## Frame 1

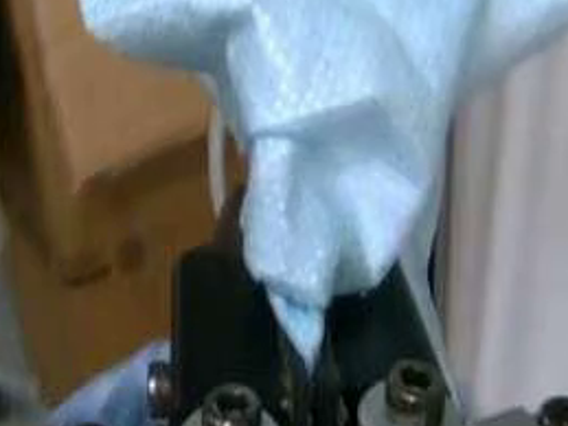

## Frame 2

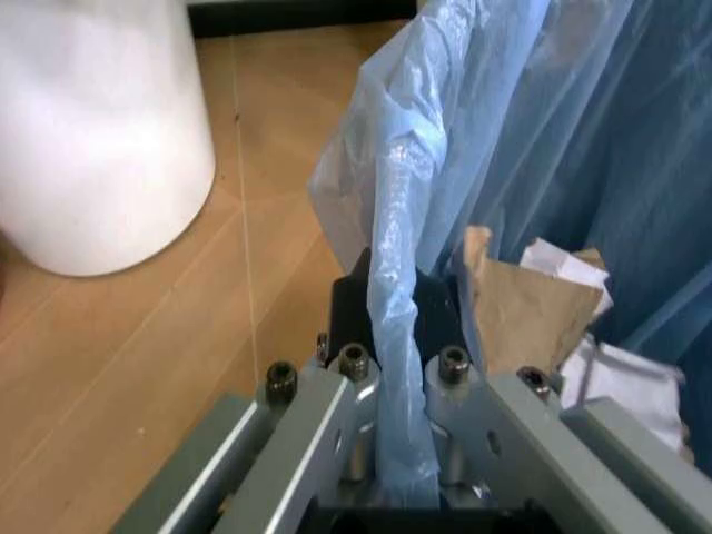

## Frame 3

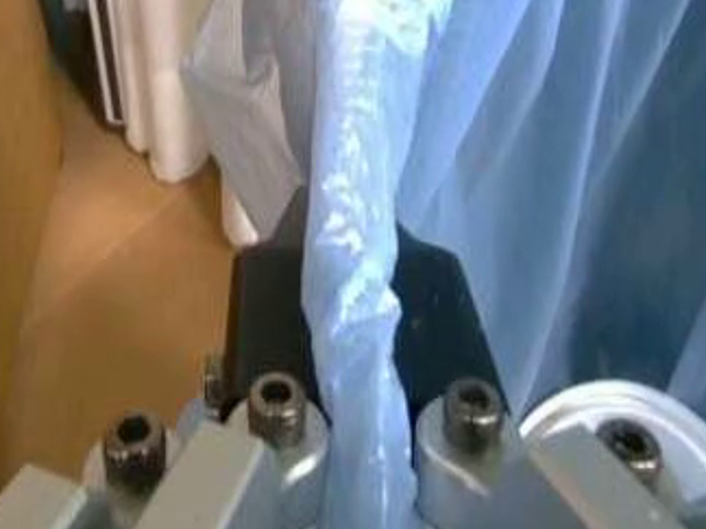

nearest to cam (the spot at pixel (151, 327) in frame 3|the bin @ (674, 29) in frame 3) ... bin @ (674, 29) in frame 3
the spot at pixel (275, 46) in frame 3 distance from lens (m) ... 0.145
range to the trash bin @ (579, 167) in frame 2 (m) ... 0.191
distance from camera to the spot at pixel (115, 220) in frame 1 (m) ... 0.522
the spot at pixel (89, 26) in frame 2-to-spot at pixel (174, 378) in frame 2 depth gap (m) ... 0.133
